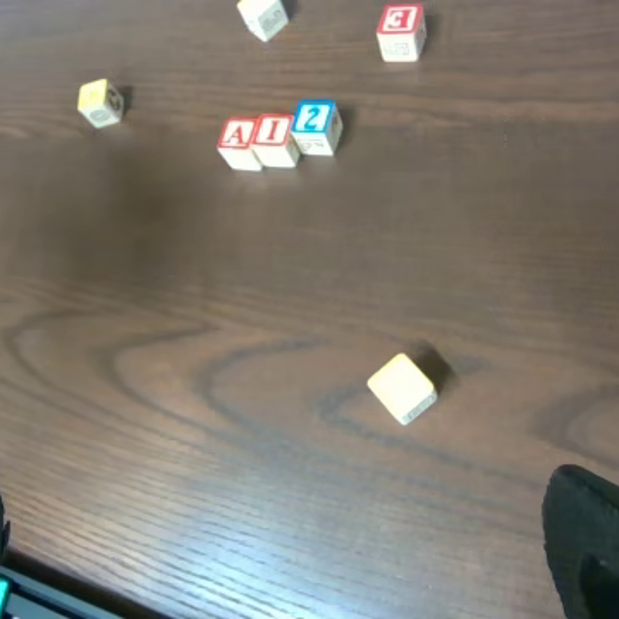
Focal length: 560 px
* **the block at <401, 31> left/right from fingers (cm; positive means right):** +10.3
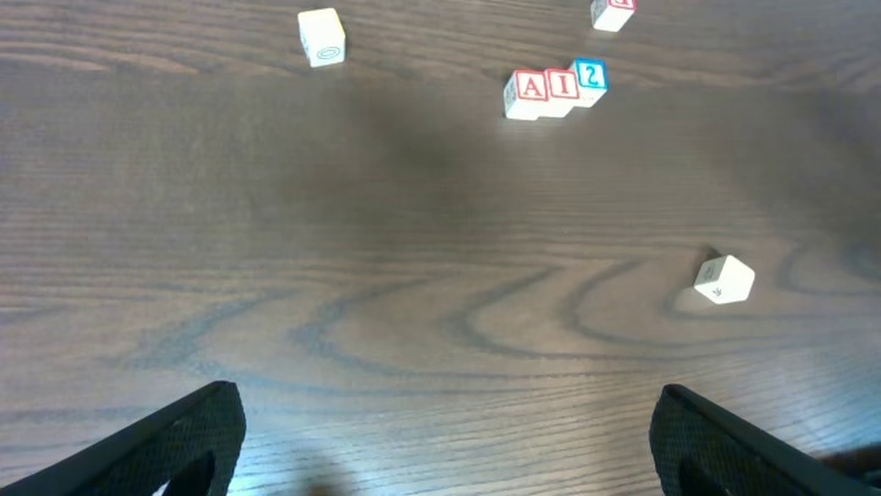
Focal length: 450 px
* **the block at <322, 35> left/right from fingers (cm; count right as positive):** -9.7
